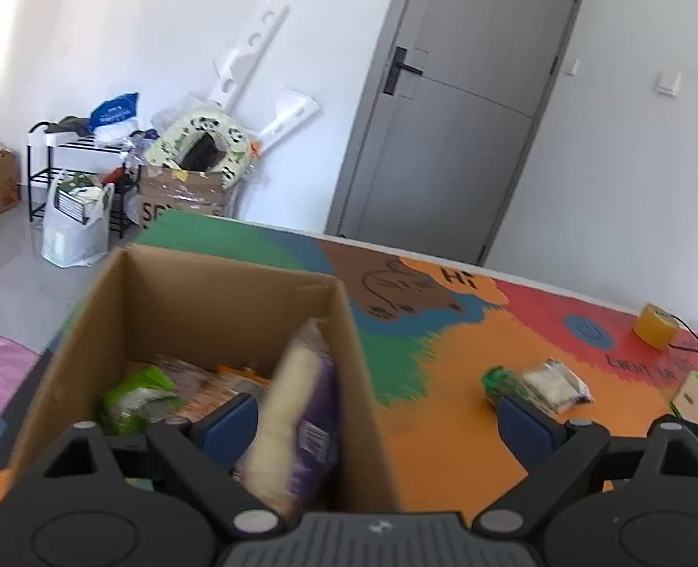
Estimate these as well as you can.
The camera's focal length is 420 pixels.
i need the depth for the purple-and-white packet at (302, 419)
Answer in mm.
207 mm
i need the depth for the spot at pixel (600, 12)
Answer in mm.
1312 mm
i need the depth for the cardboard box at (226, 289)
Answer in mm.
269 mm
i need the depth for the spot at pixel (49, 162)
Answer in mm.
1708 mm
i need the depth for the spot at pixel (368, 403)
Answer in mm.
188 mm
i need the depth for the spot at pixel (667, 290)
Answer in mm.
924 mm
